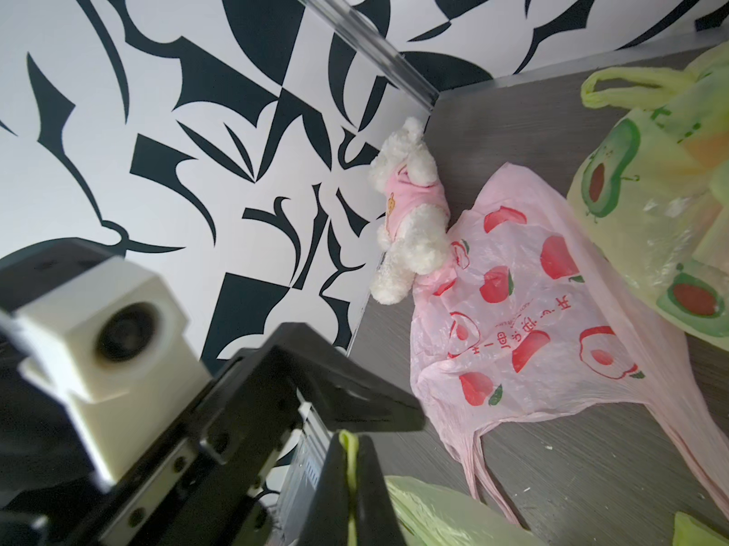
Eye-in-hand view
Taking 90 cm as the threshold, is the spot at (252, 164) beyond it from the camera?
[A] Yes [B] No
[B]
Am I right that the spot at (477, 203) is closer to the camera than the pink bag at (531, 331), or not?
[A] No [B] Yes
[A]
The spot at (325, 470) — depth?
[A] 3.7 cm [B] 7.6 cm
[B]
Does the spot at (44, 99) or the spot at (397, 484) sit farther from the camera?
[A] the spot at (397, 484) [B] the spot at (44, 99)
[B]
